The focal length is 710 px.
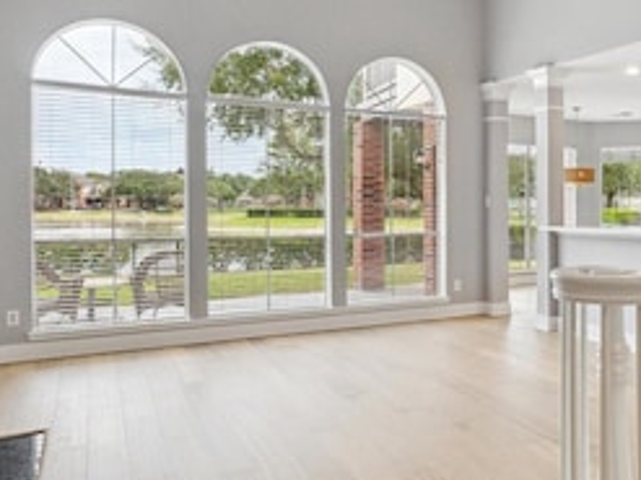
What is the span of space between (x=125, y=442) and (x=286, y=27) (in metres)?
3.88

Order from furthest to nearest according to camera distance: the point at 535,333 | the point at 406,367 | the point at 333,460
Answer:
the point at 535,333 → the point at 406,367 → the point at 333,460

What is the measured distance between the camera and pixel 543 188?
6.19 metres

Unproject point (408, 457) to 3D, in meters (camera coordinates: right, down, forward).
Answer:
(0.45, 1.03, 3.49)

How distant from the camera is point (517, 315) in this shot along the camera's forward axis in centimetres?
727

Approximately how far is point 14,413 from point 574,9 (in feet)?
16.0

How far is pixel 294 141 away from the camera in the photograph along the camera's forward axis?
22.1 ft

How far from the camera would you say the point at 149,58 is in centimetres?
633

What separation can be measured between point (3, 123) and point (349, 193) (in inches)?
107

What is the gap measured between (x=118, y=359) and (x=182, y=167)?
158 centimetres

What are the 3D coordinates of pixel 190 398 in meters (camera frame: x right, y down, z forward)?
(-0.71, 0.95, 4.87)

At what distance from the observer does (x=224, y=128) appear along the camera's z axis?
21.4 feet

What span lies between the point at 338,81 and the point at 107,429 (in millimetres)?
3654

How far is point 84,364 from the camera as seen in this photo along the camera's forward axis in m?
6.05

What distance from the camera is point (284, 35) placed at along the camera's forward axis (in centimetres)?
659

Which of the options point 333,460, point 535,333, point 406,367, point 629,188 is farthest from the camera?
point 629,188

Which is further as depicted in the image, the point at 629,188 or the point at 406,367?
the point at 629,188

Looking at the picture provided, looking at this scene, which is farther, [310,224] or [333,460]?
[310,224]

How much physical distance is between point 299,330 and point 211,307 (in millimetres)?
767

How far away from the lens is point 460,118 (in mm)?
7163

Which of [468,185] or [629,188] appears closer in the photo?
[468,185]

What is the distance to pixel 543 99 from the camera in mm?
6175

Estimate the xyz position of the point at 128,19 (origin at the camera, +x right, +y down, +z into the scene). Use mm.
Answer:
(-1443, -1799, 6213)
